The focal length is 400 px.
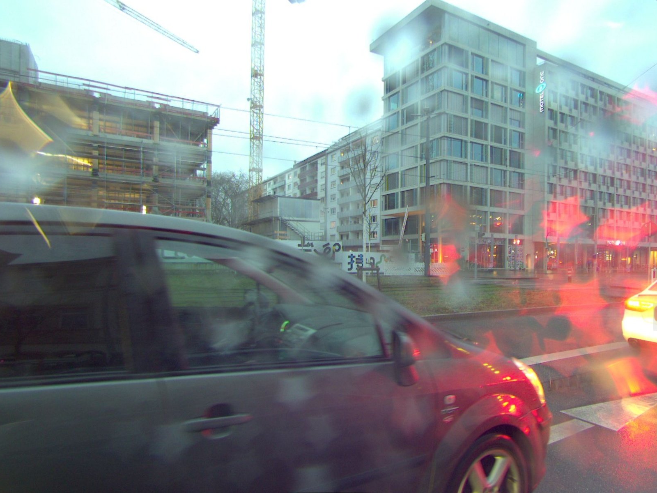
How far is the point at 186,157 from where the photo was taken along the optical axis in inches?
1847

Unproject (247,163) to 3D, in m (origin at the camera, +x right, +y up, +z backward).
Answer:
(-13.28, 13.05, -66.89)

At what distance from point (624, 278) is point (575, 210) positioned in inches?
2832

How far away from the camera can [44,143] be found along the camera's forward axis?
4207 cm

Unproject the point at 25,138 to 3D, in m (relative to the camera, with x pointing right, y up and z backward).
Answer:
(-26.10, 8.92, -35.25)

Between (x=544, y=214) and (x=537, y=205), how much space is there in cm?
168

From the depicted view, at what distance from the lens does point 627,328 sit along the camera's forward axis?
18.2ft

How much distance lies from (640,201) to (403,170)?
51.8m

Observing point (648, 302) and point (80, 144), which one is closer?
point (648, 302)

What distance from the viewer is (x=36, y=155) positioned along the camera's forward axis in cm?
4020

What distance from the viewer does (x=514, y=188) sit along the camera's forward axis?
62214 mm

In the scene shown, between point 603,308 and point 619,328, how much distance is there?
1.06 ft

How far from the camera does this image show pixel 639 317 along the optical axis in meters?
5.48

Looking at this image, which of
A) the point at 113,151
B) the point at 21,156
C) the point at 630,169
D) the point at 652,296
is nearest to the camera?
the point at 652,296

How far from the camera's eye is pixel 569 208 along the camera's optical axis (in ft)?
221

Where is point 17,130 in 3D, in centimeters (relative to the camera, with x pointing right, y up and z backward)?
(-2781, 990, -3659)

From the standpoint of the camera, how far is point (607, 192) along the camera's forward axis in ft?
237

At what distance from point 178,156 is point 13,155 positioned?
13.9 metres

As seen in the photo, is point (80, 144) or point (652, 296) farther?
point (80, 144)

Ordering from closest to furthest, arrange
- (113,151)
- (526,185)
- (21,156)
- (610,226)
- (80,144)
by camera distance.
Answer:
(21,156)
(80,144)
(113,151)
(526,185)
(610,226)

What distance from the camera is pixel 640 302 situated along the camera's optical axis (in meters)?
5.48

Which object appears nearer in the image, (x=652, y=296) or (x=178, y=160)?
(x=652, y=296)

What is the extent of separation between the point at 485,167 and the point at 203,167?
40.0m
